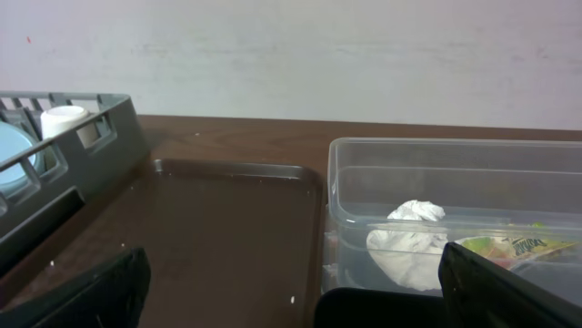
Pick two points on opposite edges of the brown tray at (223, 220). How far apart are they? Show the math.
Physical span ≈ 30.6 cm
Edge pixels: (43, 243), (321, 243)
Span in the image = 321 - 43 = 278 px
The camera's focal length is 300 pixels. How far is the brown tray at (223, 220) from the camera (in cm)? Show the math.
Depth = focal length · physical span / span in the image = 300 · 30.6 / 278 = 33.0 cm
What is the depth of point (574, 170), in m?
0.294
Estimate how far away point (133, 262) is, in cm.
8.9
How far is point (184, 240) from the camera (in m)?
0.329
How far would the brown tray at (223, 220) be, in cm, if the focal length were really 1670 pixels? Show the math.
Depth = focal length · physical span / span in the image = 1670 · 30.6 / 278 = 183.8 cm
